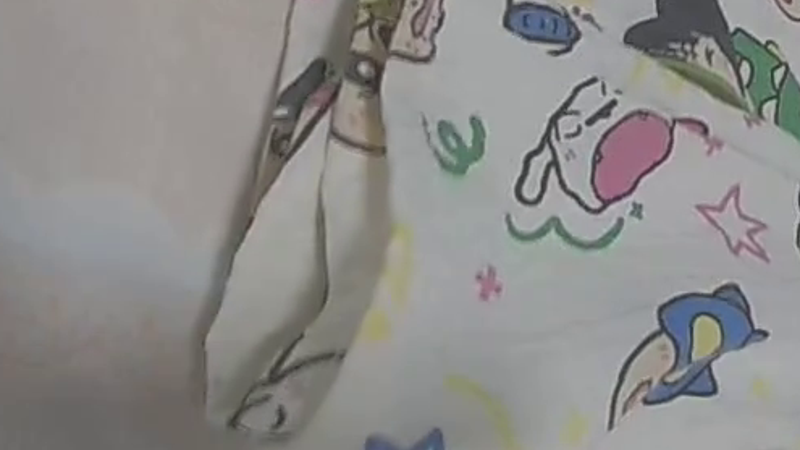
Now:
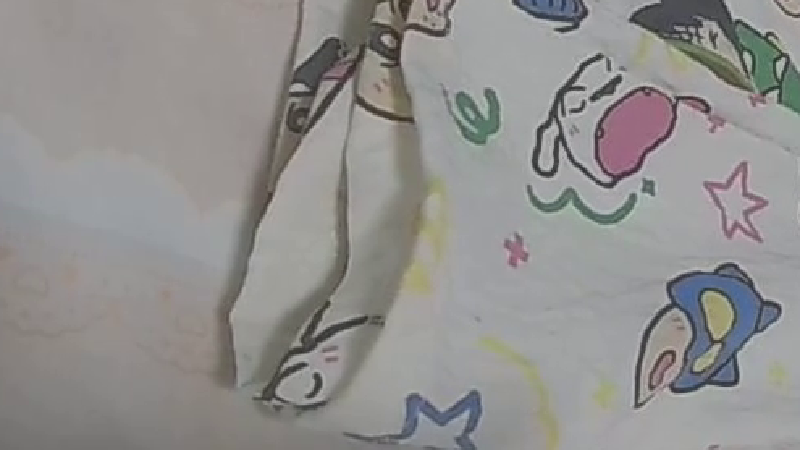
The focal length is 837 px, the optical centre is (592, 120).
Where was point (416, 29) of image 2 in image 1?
[398, 57]
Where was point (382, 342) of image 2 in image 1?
[341, 382]
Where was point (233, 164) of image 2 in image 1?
[215, 190]
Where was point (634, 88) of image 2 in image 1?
[630, 111]
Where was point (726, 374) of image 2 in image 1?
[706, 384]
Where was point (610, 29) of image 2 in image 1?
[604, 52]
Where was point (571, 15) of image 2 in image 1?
[563, 38]
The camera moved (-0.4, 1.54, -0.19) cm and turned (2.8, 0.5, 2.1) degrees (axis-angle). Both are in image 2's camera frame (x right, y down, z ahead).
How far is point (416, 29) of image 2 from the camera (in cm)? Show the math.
Match in image 1: (398, 57)
Lens distortion: small
Without the rotation = (398, 57) rotated by (-2.8, -0.5, -2.1) degrees = (389, 105)
Disparity in y = 105 - 29 = 76 px
Pixels from centre = 105 - 120 = -15 px
Depth = (focal length * move down - pixels from centre * move ahead) / disparity = (837 * 1.54 - (-15) * (-0.19)) / 76 = (1288.98 - 2.85) / 76 = 1286.13 / 76 = 16.9 cm
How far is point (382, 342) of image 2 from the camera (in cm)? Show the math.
Match in image 1: (341, 382)
Lens distortion: too large to triangulate
Depth by eye ≈ 13.1 cm
